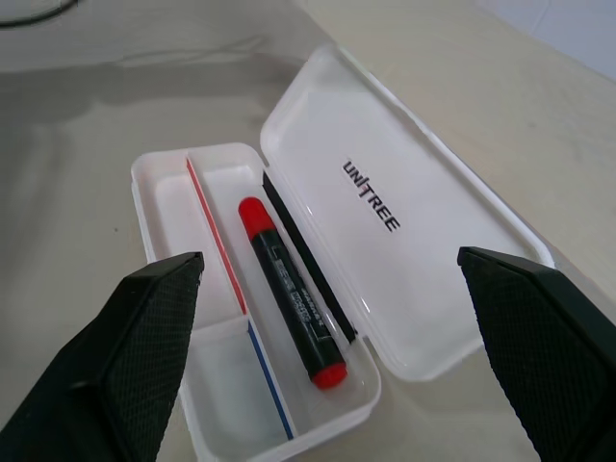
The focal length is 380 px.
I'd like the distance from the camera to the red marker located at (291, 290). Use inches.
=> ~7.8 inches.
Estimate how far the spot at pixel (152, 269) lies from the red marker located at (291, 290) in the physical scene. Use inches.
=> ~4.7 inches.
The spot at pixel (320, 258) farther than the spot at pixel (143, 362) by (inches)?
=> ~6.2 inches.
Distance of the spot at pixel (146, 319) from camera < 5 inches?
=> Yes.
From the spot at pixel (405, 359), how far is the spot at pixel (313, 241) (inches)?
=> ~3.4 inches.
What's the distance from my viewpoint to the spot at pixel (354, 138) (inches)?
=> ~8.5 inches.
